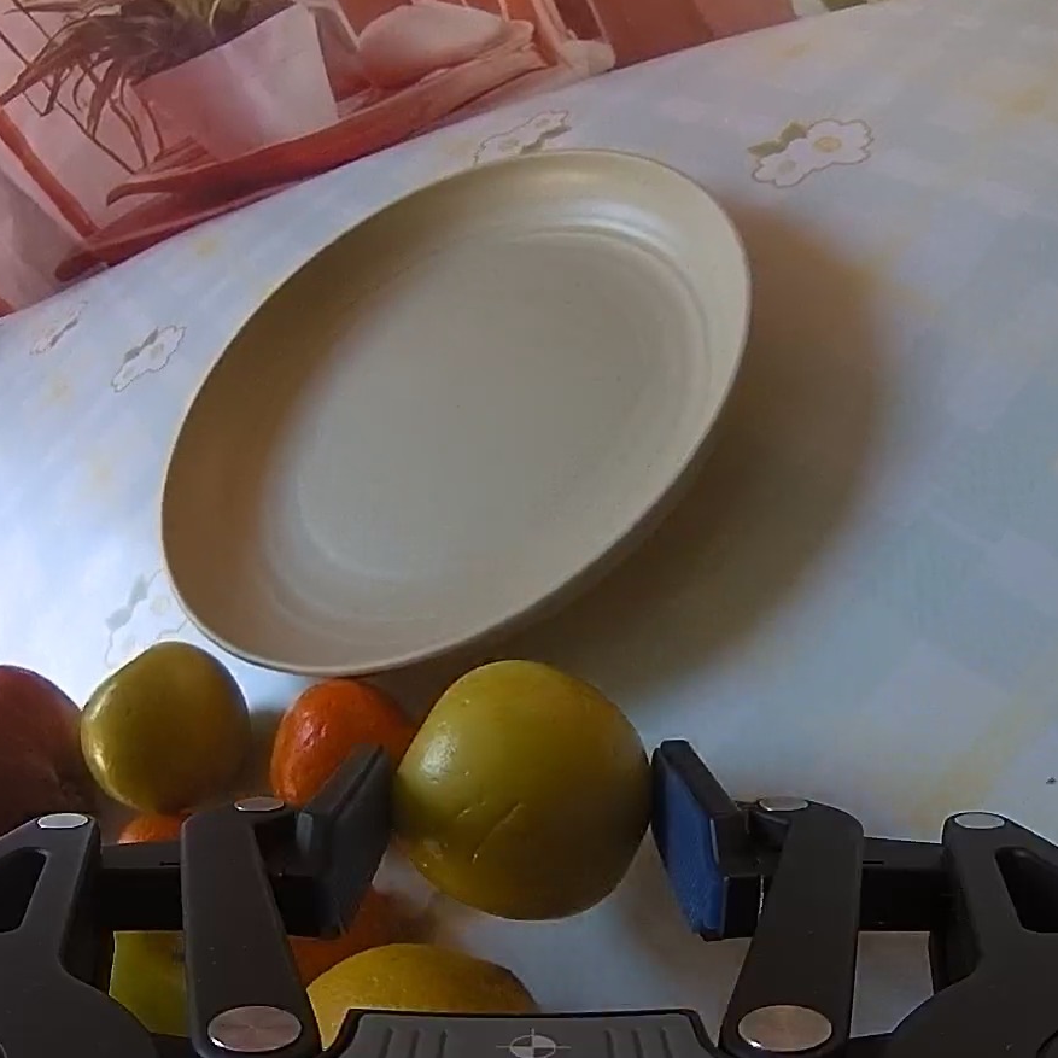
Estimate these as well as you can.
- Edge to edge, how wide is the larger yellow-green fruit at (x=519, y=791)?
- 0.036 meters
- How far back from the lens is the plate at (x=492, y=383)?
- 0.276 meters
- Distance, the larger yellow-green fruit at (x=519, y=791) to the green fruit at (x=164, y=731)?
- 0.131 meters
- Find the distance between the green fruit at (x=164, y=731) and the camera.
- 0.214 meters
